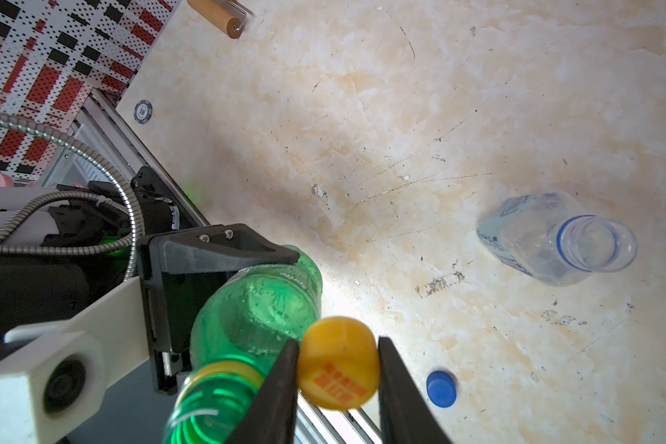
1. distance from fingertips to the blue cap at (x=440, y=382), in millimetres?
~266 millimetres
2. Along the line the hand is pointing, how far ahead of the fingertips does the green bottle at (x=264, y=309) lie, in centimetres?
~2.7 centimetres
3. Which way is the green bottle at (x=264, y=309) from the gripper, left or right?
Left
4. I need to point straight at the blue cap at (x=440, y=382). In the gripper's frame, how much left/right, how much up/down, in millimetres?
Right by 114 millimetres, down by 208 millimetres
